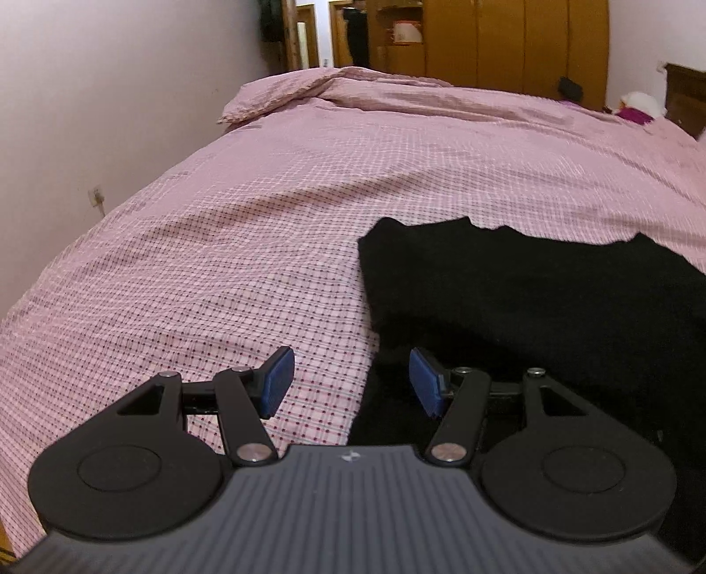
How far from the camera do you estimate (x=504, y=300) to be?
0.25 m

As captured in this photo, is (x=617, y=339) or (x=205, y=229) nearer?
(x=617, y=339)

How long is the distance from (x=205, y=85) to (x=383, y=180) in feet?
7.12

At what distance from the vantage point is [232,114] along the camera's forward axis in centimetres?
86.1

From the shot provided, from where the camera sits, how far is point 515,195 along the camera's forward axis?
1.316ft

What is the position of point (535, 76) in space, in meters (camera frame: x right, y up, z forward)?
(1.505, 1.677, 2.026)

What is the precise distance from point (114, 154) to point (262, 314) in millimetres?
1678

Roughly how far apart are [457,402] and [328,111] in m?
0.90

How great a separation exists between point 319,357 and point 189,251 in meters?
0.23

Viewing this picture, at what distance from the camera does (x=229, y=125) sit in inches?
36.08

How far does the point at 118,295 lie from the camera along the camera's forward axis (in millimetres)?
289

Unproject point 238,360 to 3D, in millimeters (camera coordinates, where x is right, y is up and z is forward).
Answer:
(-83, -58, 227)

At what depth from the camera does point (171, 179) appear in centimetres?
54.3

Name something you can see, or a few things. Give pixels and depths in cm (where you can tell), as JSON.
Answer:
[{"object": "black garment", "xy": [521, 300], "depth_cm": 25.2}, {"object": "white wall", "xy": [110, 88], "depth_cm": 112.3}, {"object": "person", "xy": [357, 31]}, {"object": "rumpled pink pillow", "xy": [282, 95], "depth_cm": 87.6}, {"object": "pink checked bedspread", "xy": [220, 264], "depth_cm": 32.2}]

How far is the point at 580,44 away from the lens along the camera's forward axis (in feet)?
5.58

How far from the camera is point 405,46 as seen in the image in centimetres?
228.1

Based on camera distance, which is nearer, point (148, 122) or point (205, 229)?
point (205, 229)
